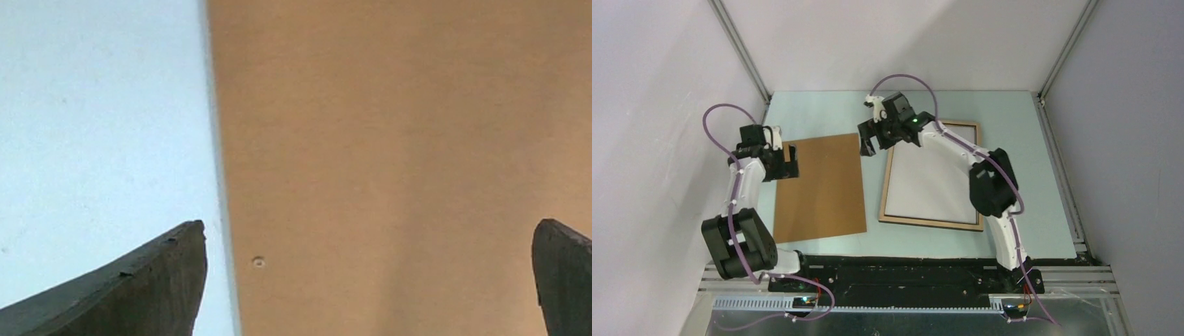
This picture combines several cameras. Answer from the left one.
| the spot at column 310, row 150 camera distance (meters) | 0.245 |
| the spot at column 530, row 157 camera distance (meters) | 0.235 |
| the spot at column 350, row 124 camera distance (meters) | 0.239 |
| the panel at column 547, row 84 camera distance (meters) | 0.223 |
